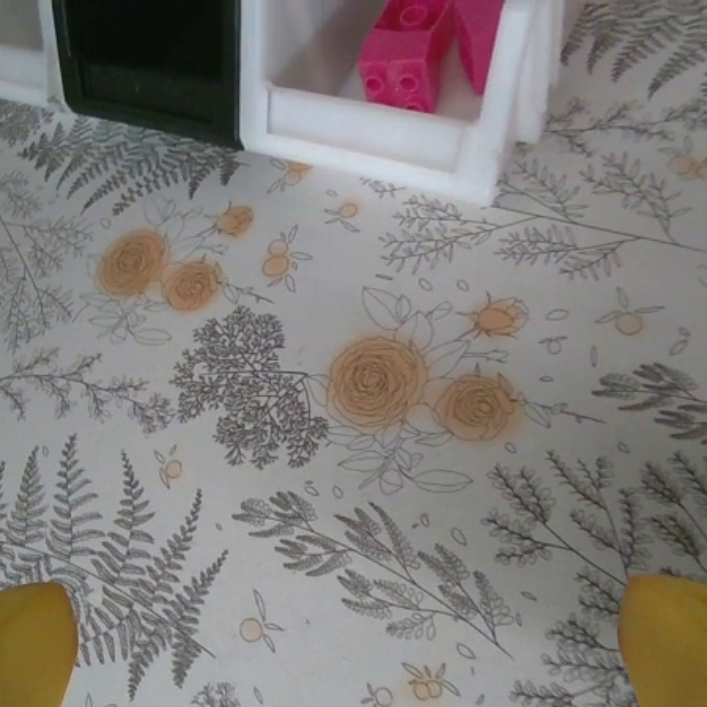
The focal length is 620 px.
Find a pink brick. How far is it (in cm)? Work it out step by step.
Position in the image: (407, 43)
Endpoints: (365, 42), (442, 57)
Apparent span = √((442 − 365)² + (57 − 42)²) = 78 px
Actual span ≈ 3.6 cm
Distance = focal length × actual span ÷ apparent span = 620 × 3.6 ÷ 78 = 28.6 cm
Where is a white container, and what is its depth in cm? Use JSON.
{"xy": [306, 111], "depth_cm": 26.1}
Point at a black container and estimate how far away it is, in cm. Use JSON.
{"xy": [183, 51], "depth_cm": 36.5}
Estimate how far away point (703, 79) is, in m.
0.264
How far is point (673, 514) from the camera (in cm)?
19.9
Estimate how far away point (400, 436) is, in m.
0.235
